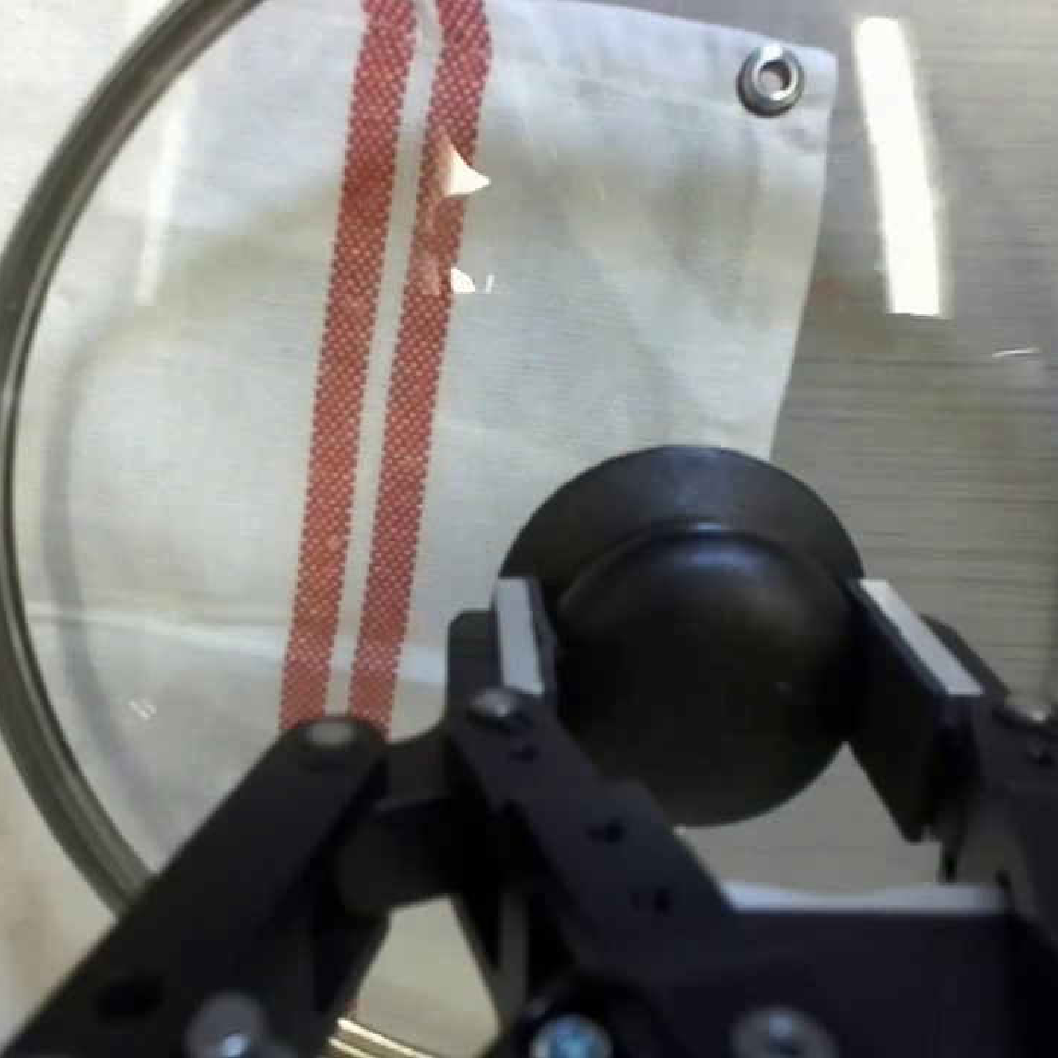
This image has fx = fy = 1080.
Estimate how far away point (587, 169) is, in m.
0.207
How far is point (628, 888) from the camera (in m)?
0.090
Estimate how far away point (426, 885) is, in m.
0.117
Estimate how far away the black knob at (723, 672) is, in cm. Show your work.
Actual size ≈ 5.6 cm
Edges: (636, 452), (777, 806)
Size in pixels = sqrt((777 - 636)^2 + (806 - 452)^2) = 381 px
Distance = focal length * actual size / size in pixels = 1080 * 5.6 / 381 = 15.9 cm
